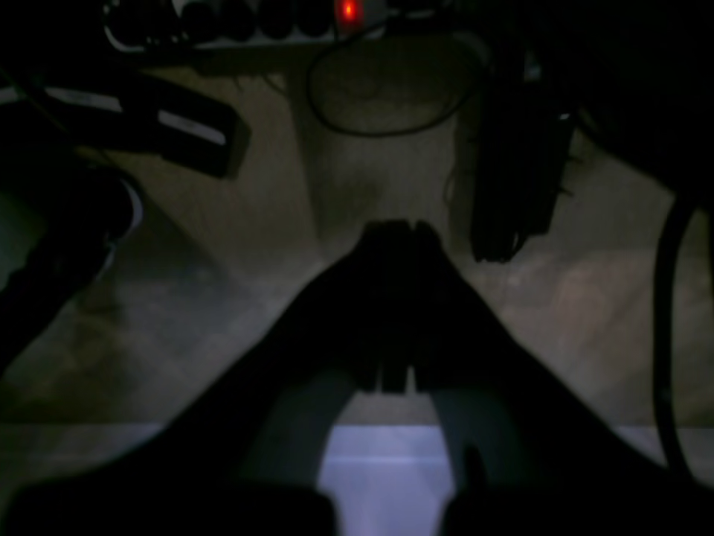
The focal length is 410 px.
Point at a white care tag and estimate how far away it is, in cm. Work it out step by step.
Pixel: (171, 120)
Edge pixels: (158, 115), (226, 140)
Size in the image = √((226 − 158)² + (140 − 115)²) = 72 px
True size ≈ 9.8 cm
Depth = focal length × true size / size in the image = 410 × 9.8 / 72 = 55.8 cm
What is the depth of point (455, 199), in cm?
65.6
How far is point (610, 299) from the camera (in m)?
0.821
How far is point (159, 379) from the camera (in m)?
1.062
